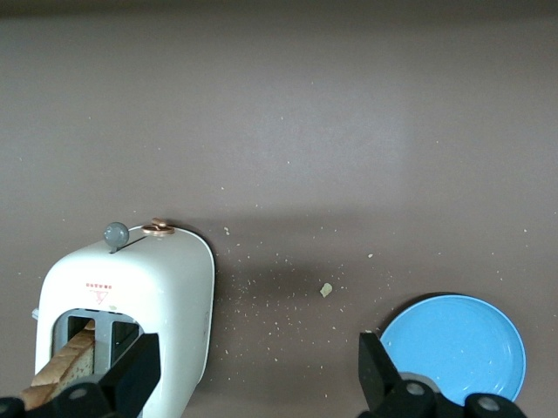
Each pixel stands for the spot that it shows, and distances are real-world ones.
Distance of point (187, 54) relative to point (409, 233)? -> Approx. 0.372 metres
Can you tell me which is farther away, point (409, 233) or point (123, 315)? -> Point (409, 233)
I need the actual distance from point (545, 299) to point (235, 68), not the on-screen one. -> Approx. 0.512 metres
I'd like the distance from the camera to point (545, 299). -> Approx. 0.451 metres
Point (235, 68): more than 0.2 metres from the lens or not? True or false? -> True
how about point (187, 54), is it farther than 0.22 metres from the camera
True or false? -> True
Measure point (214, 348) to point (123, 315), straight line. -> Approx. 0.203 metres
What's the depth of point (416, 212) in this frame? -> Approx. 0.444 metres
